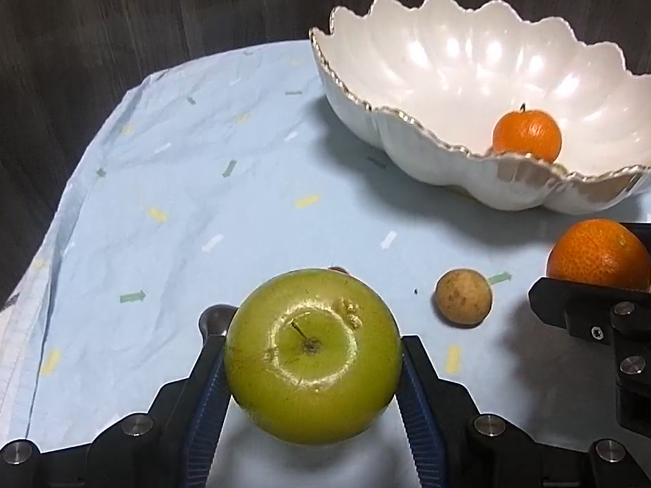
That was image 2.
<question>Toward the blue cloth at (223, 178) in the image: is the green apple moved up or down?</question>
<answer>up</answer>
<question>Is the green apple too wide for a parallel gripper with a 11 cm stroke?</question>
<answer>no</answer>
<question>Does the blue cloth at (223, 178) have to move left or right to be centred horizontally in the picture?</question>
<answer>right</answer>
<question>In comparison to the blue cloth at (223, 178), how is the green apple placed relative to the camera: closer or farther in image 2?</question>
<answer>closer</answer>
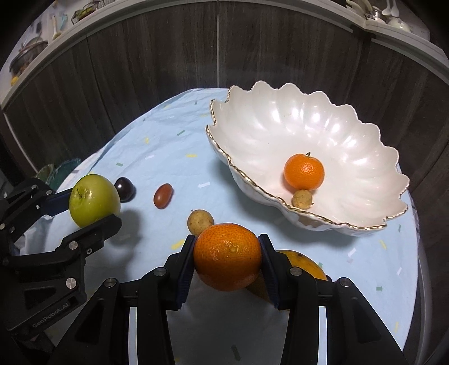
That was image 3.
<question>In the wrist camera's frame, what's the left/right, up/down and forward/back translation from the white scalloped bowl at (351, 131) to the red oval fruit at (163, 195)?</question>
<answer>left by 29.3 cm, down by 11.2 cm and back by 5.3 cm</answer>
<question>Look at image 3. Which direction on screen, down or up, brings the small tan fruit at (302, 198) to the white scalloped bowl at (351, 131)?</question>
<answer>up</answer>
